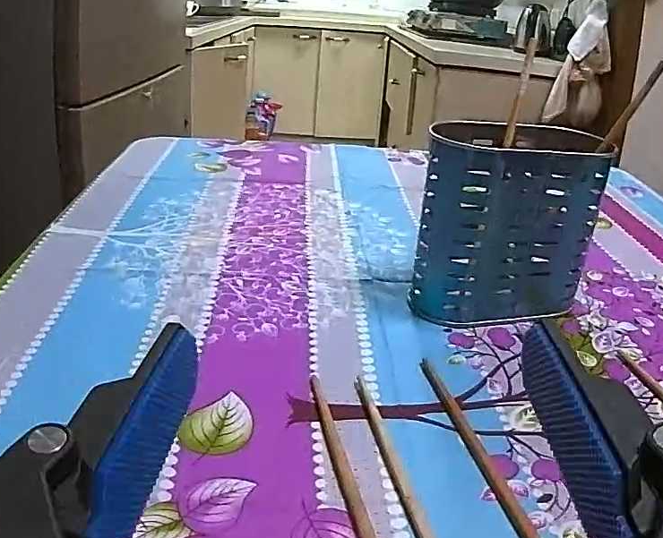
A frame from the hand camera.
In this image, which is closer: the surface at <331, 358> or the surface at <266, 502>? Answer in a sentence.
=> The surface at <266, 502> is nearer the lens.
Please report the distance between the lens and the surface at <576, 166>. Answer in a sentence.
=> I'd say 359 millimetres.
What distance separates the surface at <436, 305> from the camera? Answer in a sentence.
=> It's about 412 millimetres away.
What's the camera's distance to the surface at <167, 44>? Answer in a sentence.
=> I'd say 1141 millimetres.
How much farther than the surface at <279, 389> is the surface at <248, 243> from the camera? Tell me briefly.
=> Roughly 167 millimetres farther from the camera.
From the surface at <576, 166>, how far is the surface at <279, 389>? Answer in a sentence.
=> I'd say 253 millimetres.
